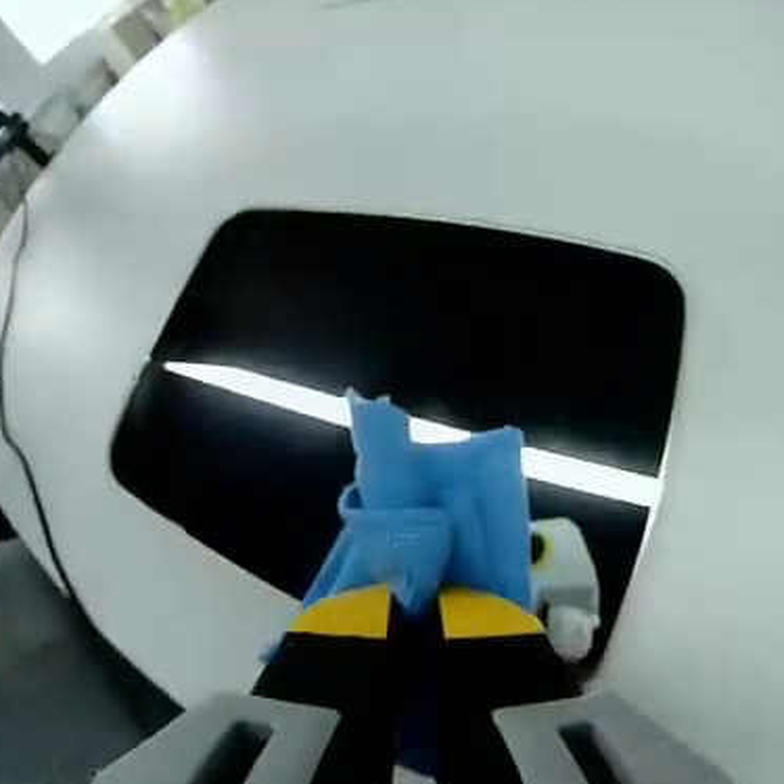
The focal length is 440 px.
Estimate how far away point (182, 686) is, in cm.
14.4
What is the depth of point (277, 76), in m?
0.299
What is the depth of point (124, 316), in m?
0.233
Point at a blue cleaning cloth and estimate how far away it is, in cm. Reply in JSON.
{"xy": [433, 511], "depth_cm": 10.6}
